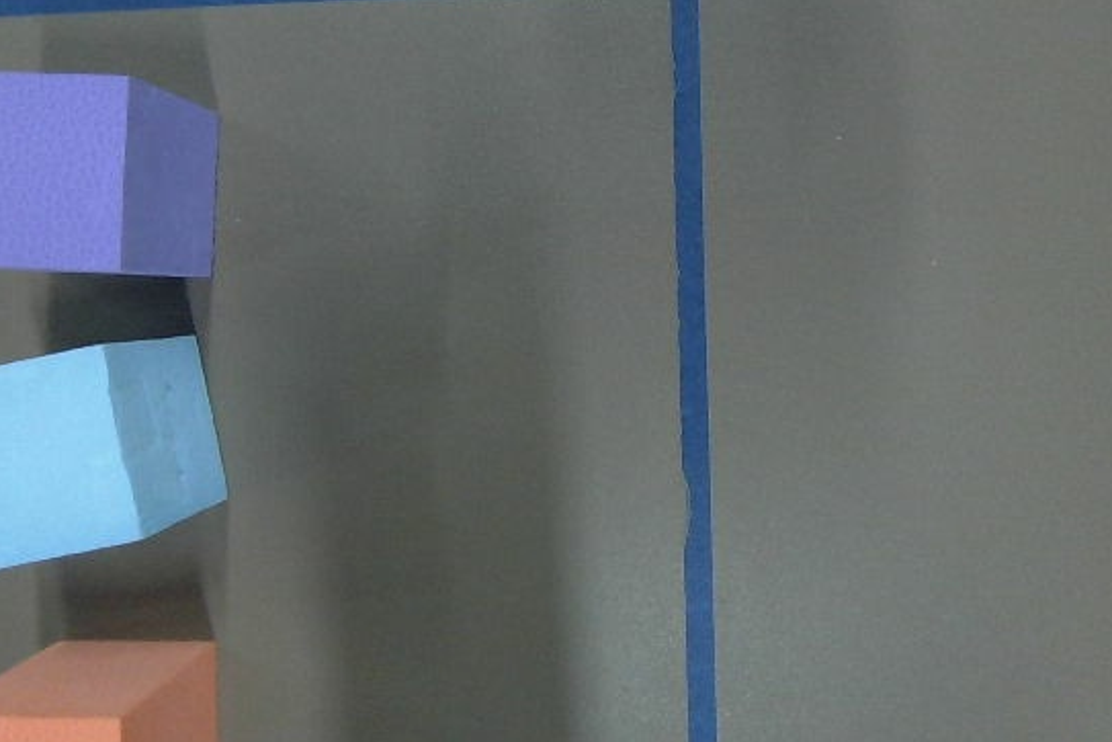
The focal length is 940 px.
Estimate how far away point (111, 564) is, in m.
0.351
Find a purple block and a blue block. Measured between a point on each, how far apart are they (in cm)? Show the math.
Purple block: at (76, 173), depth ≈ 29.0 cm
Blue block: at (84, 449), depth ≈ 29.2 cm
Offset across the image ≈ 8.5 cm
Depth offset = 29.2 - 29.0 = 0.2 cm
Total distance = √(offset across the image² + depth offset²) = √(8.5² + 0.2²) = 8.5 cm
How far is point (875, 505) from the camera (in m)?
0.335
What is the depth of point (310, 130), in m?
0.347
